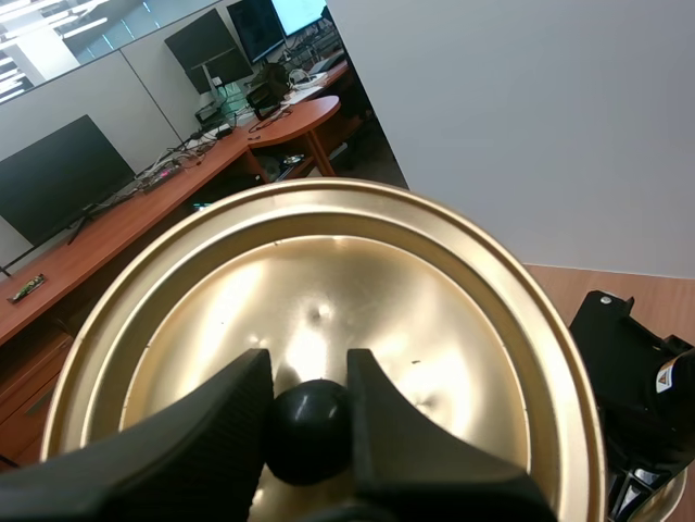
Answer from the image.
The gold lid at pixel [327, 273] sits six inches from the camera.
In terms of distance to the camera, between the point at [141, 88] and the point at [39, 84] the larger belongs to the point at [141, 88].
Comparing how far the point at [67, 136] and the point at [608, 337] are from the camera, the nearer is the point at [608, 337].
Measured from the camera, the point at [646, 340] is twelve inches away.
